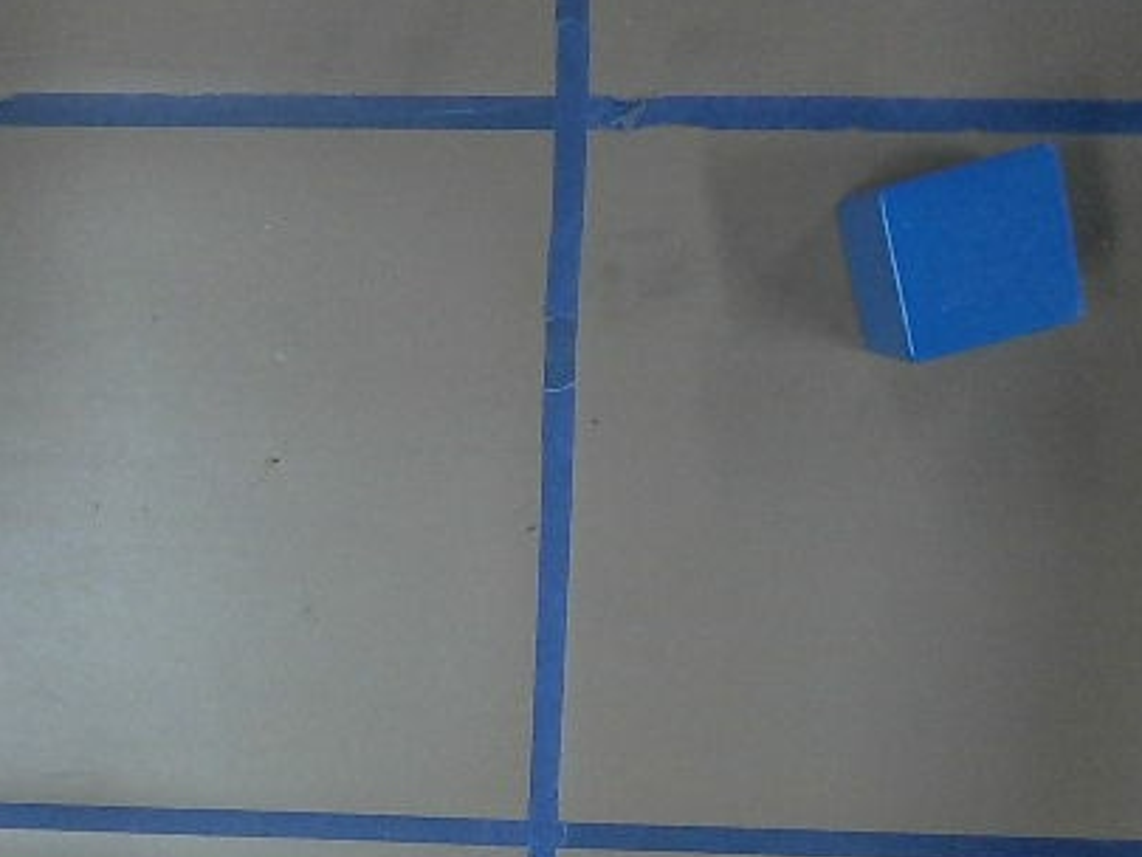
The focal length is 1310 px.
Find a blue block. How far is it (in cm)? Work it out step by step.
Pixel: (962, 257)
Endpoints: (851, 286), (1070, 230)
Apparent size = √((1070 - 851)² + (286 - 230)²) = 226 px
Actual size ≈ 6.2 cm
Distance = focal length × actual size / apparent size = 1310 × 6.2 / 226 = 35.9 cm
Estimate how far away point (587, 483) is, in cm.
43.1
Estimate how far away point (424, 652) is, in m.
0.447
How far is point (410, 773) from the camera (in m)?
0.457
